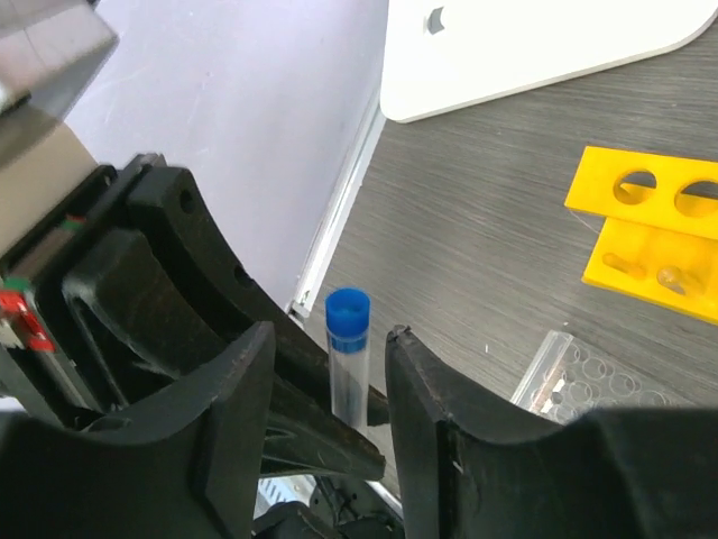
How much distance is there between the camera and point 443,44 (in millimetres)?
499

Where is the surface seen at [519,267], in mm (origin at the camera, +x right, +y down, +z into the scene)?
(135, -1, 414)

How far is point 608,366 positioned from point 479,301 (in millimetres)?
116

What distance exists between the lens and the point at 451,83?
0.48 metres

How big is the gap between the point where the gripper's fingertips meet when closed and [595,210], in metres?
0.21

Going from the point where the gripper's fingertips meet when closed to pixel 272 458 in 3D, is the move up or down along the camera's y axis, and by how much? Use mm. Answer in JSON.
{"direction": "down", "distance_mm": 47}

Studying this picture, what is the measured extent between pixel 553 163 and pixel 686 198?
0.488 feet

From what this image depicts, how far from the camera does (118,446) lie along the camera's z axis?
0.04m

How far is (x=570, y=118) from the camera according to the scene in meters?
0.41

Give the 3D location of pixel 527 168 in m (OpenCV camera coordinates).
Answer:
(0.144, -0.086, 0.423)

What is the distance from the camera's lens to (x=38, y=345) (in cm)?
11.6

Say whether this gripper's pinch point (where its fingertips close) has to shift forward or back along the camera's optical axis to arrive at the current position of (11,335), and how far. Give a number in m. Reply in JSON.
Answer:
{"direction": "back", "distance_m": 0.039}

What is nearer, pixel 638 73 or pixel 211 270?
pixel 211 270

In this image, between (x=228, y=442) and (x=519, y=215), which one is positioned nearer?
(x=228, y=442)

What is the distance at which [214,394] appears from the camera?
8.7 centimetres

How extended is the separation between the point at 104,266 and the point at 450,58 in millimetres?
457

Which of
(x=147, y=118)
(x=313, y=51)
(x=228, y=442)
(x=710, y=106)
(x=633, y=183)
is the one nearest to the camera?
(x=228, y=442)

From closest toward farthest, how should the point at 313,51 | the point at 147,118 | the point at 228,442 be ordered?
the point at 228,442
the point at 147,118
the point at 313,51

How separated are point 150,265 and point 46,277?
2.4 cm

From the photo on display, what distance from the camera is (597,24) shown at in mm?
396

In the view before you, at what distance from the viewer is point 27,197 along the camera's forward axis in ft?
0.40

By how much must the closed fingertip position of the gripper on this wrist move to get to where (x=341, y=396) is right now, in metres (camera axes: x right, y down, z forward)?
(0.004, 0.021, 0.008)

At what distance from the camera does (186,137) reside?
1.629 ft

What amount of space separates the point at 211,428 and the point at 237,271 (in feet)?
0.31

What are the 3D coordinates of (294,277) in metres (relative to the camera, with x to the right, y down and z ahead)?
(-0.087, 0.011, 0.651)

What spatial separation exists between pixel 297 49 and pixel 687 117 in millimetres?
374

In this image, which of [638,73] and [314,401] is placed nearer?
[314,401]
